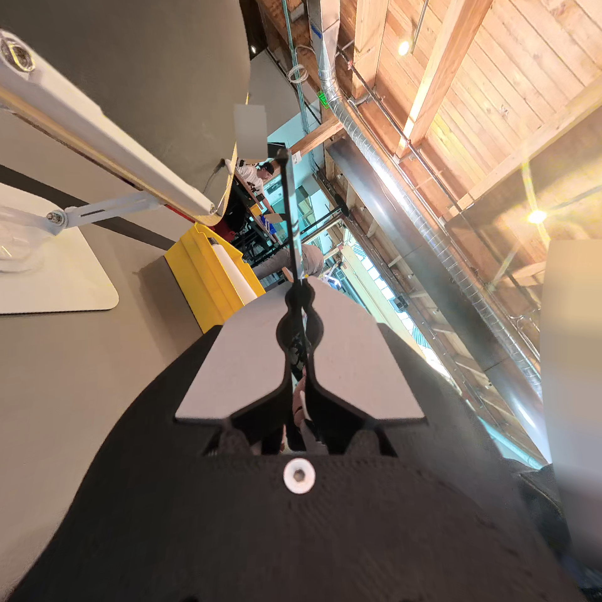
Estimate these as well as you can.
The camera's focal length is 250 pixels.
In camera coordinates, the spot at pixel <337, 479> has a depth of 0.048 m.
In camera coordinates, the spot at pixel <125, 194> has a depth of 0.527 m.
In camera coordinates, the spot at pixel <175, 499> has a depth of 0.046 m.
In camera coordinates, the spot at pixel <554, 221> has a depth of 2.786 m.
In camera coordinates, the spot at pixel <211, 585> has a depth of 0.037 m.
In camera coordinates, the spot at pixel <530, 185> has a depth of 2.747 m.
